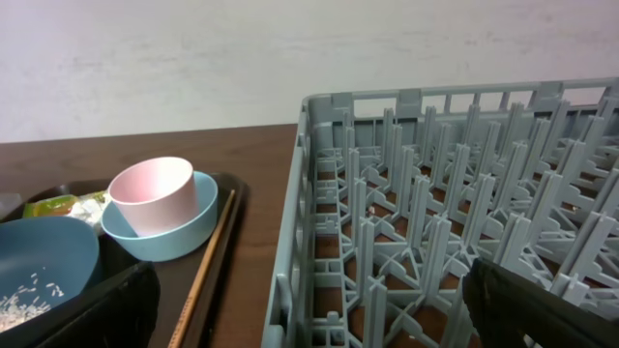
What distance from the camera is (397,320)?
0.228 meters

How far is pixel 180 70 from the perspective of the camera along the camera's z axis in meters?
0.565

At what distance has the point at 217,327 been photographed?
10.12 inches

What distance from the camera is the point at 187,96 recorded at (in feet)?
1.934

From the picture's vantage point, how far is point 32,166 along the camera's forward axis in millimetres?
540

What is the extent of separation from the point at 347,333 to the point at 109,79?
599mm

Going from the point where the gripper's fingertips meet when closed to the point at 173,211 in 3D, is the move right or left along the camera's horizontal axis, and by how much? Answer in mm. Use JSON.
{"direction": "left", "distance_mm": 118}

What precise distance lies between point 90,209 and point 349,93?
367 mm

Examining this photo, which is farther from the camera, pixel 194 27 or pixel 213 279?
pixel 194 27

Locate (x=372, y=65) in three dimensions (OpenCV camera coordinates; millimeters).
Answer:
(117, -191, 556)

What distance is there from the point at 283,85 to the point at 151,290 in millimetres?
523

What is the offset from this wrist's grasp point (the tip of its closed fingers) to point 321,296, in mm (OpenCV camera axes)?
(13, 71, 174)

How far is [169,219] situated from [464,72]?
540mm

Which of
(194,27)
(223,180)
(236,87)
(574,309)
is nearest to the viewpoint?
(574,309)

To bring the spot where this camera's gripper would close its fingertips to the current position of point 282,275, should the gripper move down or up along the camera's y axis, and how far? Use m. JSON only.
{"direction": "down", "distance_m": 0.021}

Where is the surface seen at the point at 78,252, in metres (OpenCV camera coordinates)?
(-0.228, 0.080, 0.311)

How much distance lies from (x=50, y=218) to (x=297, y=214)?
0.895ft

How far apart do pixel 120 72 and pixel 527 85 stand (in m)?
0.655

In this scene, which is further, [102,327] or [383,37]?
[383,37]

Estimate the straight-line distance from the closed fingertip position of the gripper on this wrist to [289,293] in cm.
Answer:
7.8

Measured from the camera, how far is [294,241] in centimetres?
20.4

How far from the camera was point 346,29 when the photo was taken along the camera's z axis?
52.6 cm

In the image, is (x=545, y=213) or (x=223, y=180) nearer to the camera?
(x=545, y=213)

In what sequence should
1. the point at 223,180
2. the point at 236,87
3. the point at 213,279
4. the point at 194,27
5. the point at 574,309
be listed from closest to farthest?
the point at 574,309, the point at 213,279, the point at 223,180, the point at 194,27, the point at 236,87

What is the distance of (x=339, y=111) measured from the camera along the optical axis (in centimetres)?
45.2

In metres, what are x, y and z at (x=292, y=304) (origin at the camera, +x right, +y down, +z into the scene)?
(-0.008, 0.071, 0.168)

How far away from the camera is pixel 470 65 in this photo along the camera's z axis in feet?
1.813
